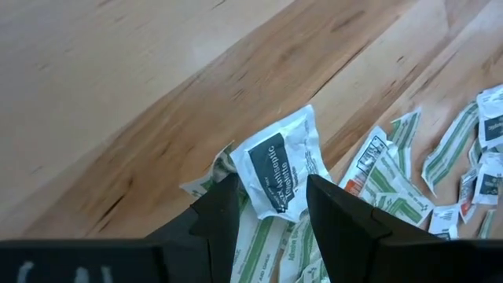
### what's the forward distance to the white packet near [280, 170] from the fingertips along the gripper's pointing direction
The approach-axis offset between the TCP and the white packet near [280, 170] is 1.4 centimeters.

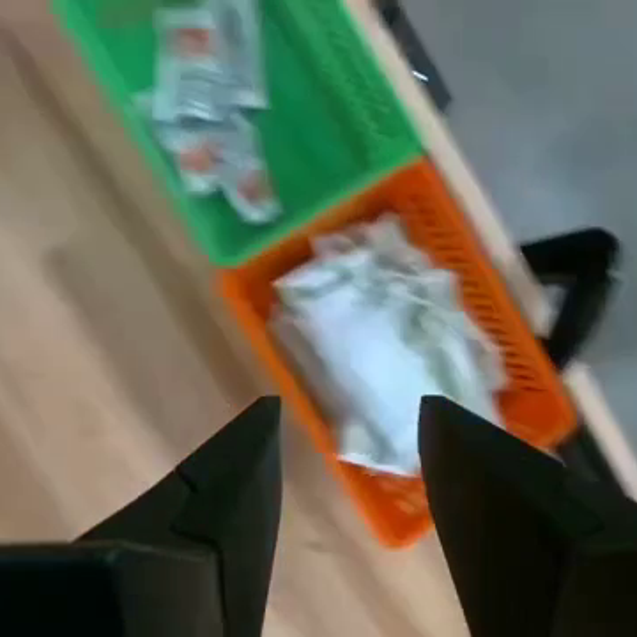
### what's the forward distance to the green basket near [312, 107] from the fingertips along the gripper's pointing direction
The approach-axis offset between the TCP and the green basket near [312, 107] is 23.1 centimeters.

